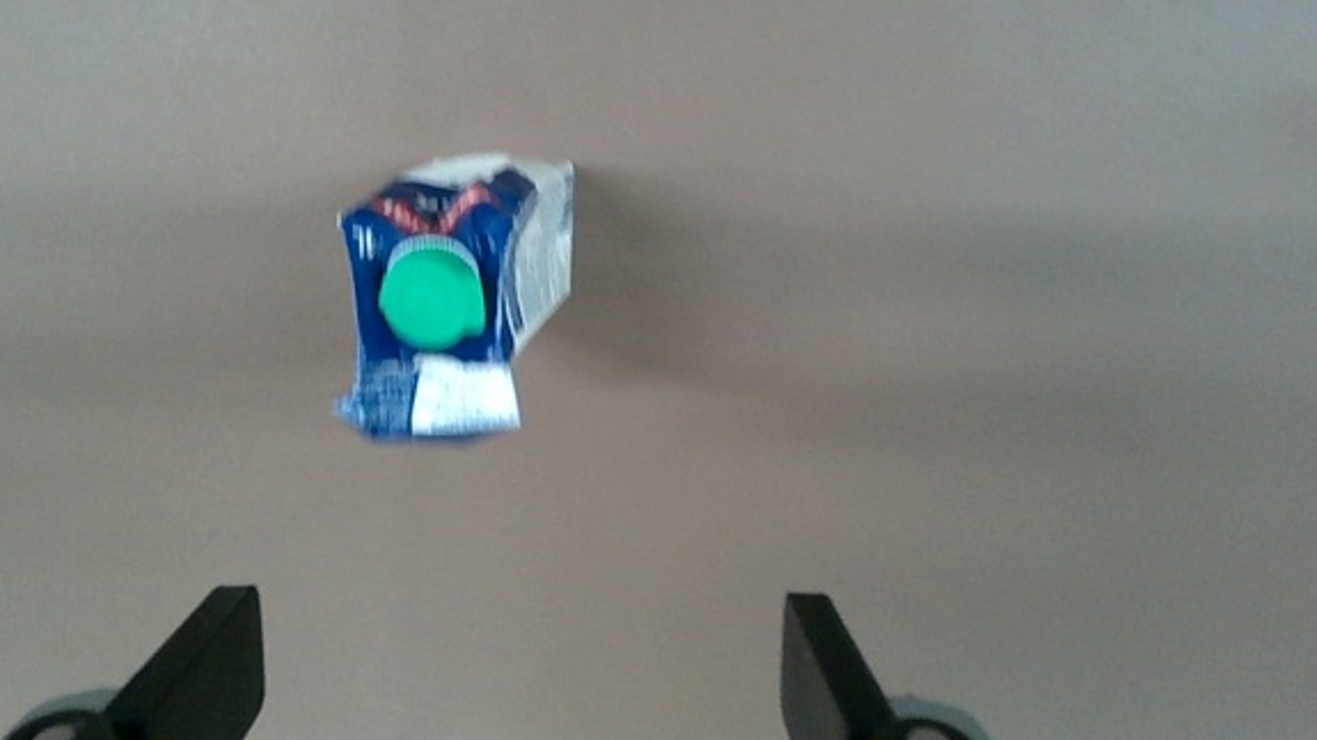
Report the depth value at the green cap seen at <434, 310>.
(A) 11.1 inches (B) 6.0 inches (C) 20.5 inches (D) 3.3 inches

(A) 11.1 inches

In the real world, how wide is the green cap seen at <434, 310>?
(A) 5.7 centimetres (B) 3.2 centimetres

(B) 3.2 centimetres

